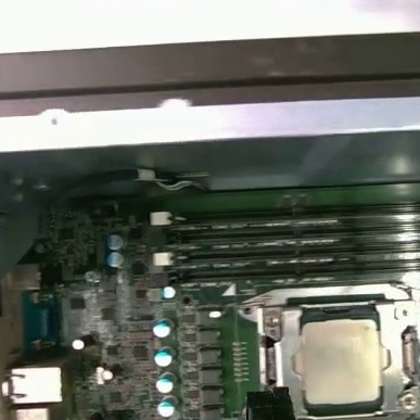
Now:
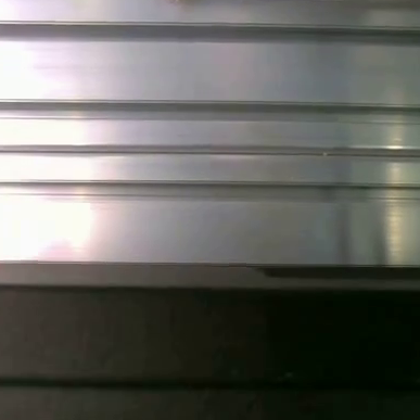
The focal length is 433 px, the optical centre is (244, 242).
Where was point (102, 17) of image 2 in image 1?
out of view
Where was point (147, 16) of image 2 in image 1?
out of view
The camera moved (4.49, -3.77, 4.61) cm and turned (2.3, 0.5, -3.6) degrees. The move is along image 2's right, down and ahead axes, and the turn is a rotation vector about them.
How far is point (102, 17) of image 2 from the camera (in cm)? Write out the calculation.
Match in image 1: out of view, so can't triangulate
Depth by eye ~ 21.4 cm
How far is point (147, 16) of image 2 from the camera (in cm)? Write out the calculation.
Match in image 1: out of view, so can't triangulate
Depth by eye ~ 21.4 cm
